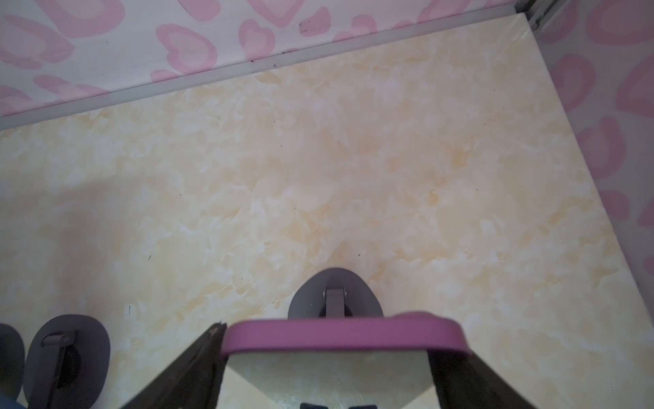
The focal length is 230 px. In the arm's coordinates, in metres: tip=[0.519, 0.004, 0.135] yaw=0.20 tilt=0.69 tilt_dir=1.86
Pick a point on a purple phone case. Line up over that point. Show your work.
Purple phone case: at (340, 332)
Spot straight below the gripper: (331, 296)
Gap right in the picture ≈ 0.007 m
Gap up in the picture ≈ 0.012 m (measured in the arm's xy plane; from this camera angle, the point appears below the landing spot)
Picture right, in the arm's axes = (cos(yaw), sin(yaw)) = (cos(0.20), sin(0.20)) = (0.980, 0.199)
Picture up, in the arm's axes = (-sin(yaw), cos(yaw)) = (-0.199, 0.980)
Move = gap right * picture right + gap up * picture up = 0.007 * (0.980, 0.199) + 0.012 * (-0.199, 0.980) = (0.004, 0.013) m
Target = tip + move = (0.519, 0.004) + (0.004, 0.013) = (0.523, 0.017) m
Length of the move = sqrt(0.004^2 + 0.013^2) = 0.014 m
Lined up already (within 0.02 m)? 0.014 < 0.02, so yes
